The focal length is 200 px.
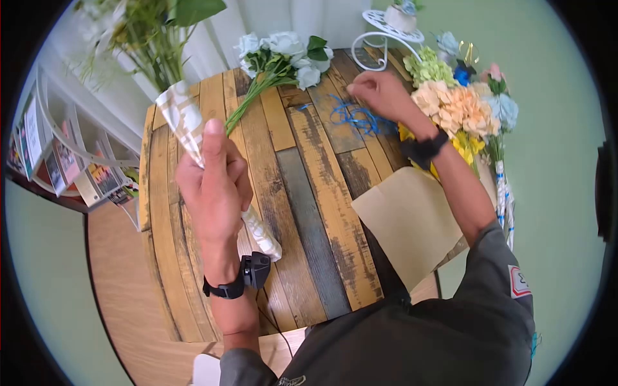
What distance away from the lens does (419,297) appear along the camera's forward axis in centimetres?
95.0

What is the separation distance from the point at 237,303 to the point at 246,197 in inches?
6.97

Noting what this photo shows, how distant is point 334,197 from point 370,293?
23.7 cm

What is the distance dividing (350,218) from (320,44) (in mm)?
474

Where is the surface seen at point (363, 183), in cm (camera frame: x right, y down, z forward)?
(12.5, -2.0, 46.0)

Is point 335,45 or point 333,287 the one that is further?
point 335,45

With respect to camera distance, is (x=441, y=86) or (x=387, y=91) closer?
(x=387, y=91)

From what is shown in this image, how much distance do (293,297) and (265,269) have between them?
174 mm

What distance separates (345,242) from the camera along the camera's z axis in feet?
1.377

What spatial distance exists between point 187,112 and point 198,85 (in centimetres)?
62.0

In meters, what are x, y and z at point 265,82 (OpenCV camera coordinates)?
(-0.125, -0.303, 0.480)

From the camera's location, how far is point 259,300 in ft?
1.221

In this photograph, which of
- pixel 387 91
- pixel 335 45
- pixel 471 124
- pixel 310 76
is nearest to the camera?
pixel 387 91

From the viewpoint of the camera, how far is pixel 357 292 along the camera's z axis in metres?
0.389

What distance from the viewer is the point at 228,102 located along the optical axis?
52.9 cm

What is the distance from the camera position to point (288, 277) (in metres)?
0.395

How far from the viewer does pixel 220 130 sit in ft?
0.499

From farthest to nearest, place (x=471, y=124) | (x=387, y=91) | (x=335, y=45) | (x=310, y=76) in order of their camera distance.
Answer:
1. (x=335, y=45)
2. (x=310, y=76)
3. (x=471, y=124)
4. (x=387, y=91)

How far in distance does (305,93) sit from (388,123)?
0.842 ft

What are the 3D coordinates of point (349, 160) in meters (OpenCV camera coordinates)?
(0.093, -0.078, 0.475)

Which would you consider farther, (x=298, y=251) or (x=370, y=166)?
(x=370, y=166)

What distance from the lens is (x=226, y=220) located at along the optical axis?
6.67 inches

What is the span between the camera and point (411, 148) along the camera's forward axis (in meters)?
0.317
